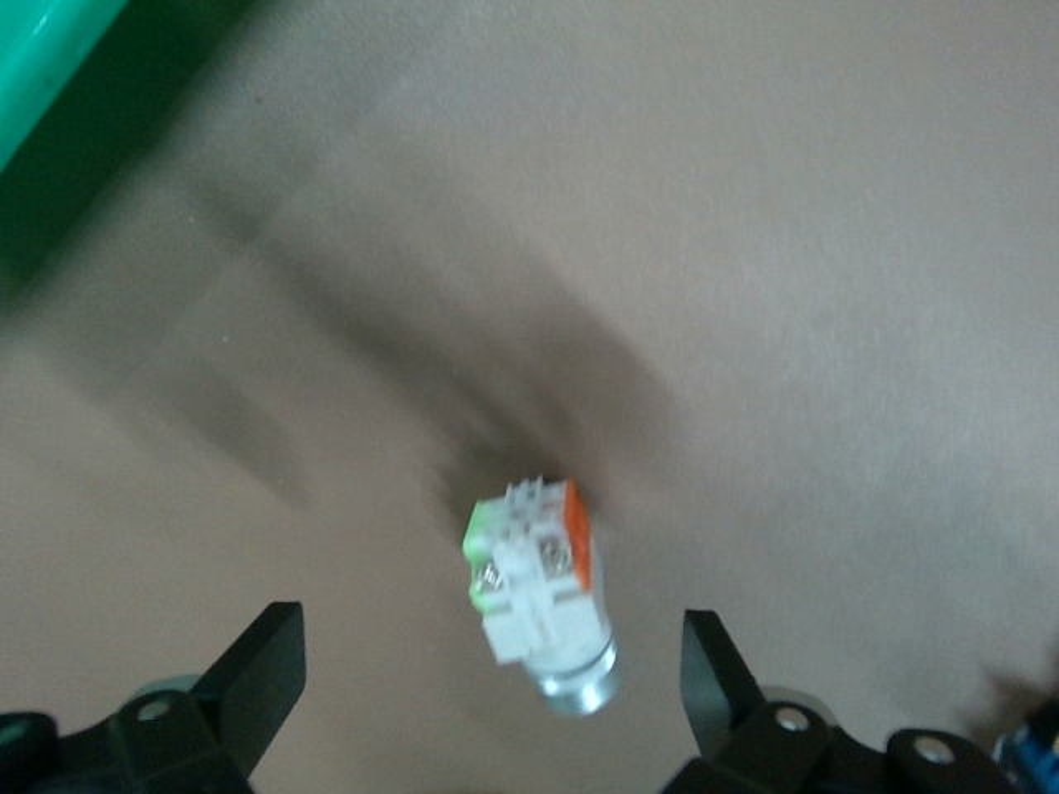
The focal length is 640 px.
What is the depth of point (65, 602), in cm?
22.1
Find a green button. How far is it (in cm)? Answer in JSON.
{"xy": [538, 594], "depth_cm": 16.3}
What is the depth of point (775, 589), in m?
0.199
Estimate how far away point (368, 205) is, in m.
0.168
